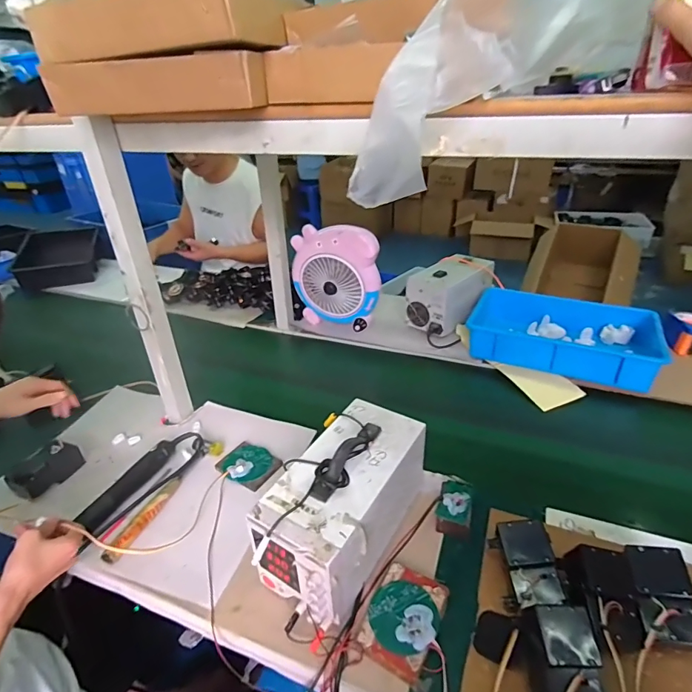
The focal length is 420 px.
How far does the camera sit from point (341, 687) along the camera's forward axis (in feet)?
1.627

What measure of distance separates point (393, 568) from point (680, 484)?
1.868 ft

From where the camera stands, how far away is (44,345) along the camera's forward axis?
1318 millimetres

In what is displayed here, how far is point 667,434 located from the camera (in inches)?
32.52

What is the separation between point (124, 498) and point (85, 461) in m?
0.141

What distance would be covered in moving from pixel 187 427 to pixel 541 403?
73.2 cm

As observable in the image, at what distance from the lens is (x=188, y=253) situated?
1480mm

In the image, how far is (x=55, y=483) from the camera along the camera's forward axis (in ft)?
2.390

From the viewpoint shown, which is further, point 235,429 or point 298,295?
point 298,295

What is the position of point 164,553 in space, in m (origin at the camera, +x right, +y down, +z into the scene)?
(-0.262, 0.301, 0.611)

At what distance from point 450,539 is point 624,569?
8.73 inches

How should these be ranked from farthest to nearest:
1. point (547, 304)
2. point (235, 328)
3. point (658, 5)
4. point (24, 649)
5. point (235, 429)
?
point (235, 328) > point (547, 304) > point (235, 429) > point (24, 649) > point (658, 5)

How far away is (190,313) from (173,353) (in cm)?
50.8

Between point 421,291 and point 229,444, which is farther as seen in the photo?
point 421,291

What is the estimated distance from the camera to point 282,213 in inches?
41.69

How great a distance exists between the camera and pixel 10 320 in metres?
1.321

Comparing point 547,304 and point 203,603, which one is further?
point 547,304

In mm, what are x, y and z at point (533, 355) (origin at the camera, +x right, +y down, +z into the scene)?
(428, 21, 964)

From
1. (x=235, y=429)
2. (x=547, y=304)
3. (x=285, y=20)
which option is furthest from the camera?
(x=547, y=304)

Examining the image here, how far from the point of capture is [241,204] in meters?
1.621

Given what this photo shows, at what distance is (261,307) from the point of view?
1.270m

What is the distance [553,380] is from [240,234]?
125.7 cm

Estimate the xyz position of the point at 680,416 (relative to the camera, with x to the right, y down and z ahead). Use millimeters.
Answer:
(669, 140, 843)
